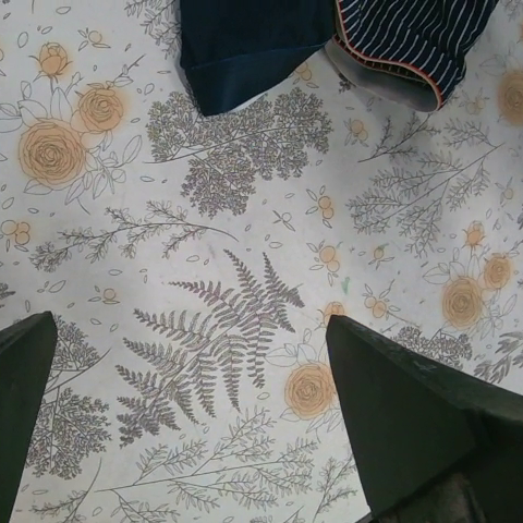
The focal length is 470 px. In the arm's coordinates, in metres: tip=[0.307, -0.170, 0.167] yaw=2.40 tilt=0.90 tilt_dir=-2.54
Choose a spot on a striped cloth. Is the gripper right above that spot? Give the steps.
Striped cloth: pixel (409, 38)
Where the gripper would land: (124, 294)
Error right in the picture ≈ 0.176 m
Error up in the picture ≈ 0.166 m
Picture right, in the arm's axes = (cos(yaw), sin(yaw)) = (cos(2.40), sin(2.40)) = (-0.737, 0.675)
Picture up, in the arm's axes = (-sin(yaw), cos(yaw)) = (-0.675, -0.737)
Move = error right × picture right + error up × picture up = 0.176 × (-0.737, 0.675) + 0.166 × (-0.675, -0.737) = (-0.242, -0.004) m
New position = tip + move = (0.307, -0.170) + (-0.242, -0.004) = (0.065, -0.174) m
Distance to move = √((-0.242)² + (-0.004)²) = 0.242 m
Lined up (within 0.02 m)? 0.242 ≥ 0.02, so no
